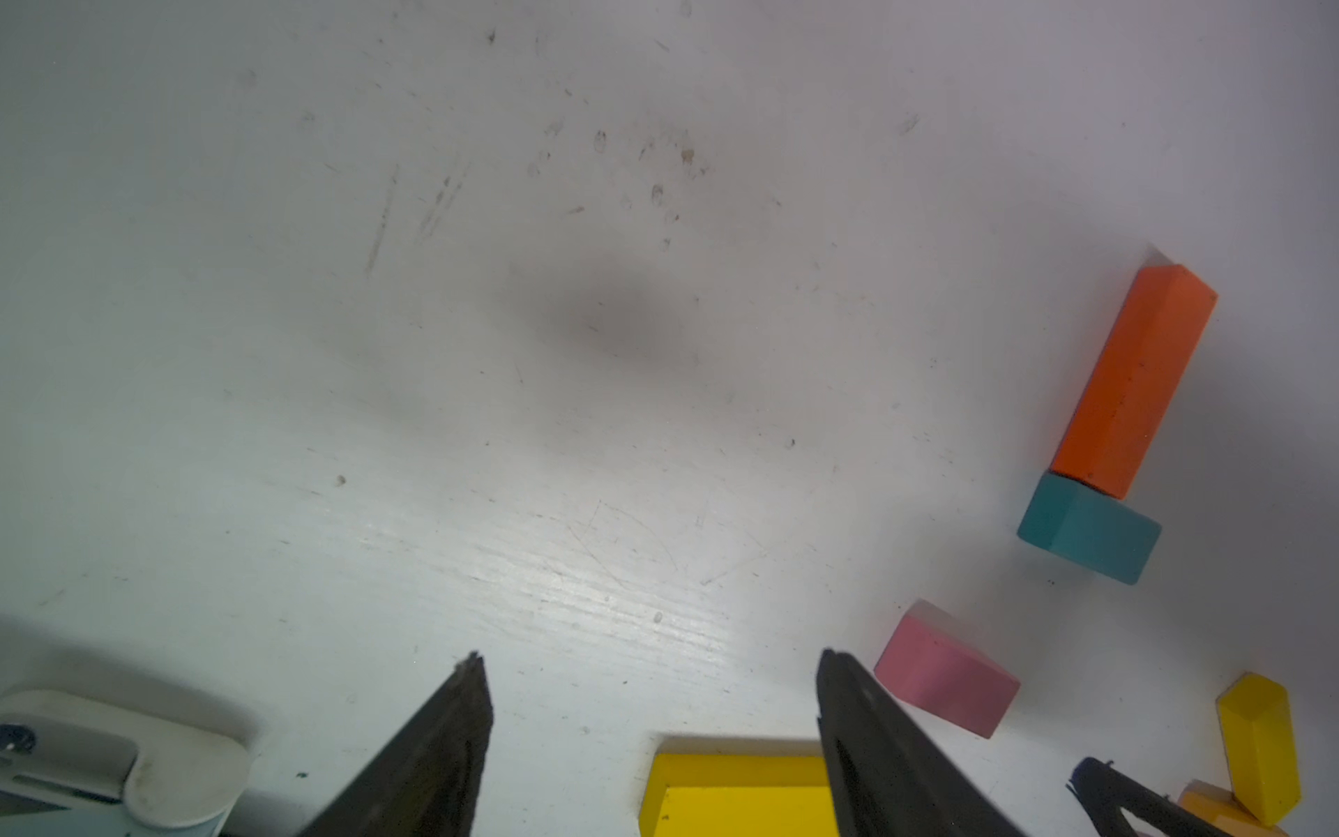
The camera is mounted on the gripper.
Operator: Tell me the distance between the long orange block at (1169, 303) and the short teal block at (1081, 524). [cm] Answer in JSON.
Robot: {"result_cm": 9.0}
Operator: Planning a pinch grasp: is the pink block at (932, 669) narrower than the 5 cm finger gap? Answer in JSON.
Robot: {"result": true}
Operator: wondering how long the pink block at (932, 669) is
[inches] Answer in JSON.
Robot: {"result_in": 2.3}
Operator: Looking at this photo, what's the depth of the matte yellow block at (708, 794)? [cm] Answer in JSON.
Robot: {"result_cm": 17.2}
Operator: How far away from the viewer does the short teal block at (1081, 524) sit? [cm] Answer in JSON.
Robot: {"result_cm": 19.5}
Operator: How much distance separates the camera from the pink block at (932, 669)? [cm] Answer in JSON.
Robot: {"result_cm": 19.0}
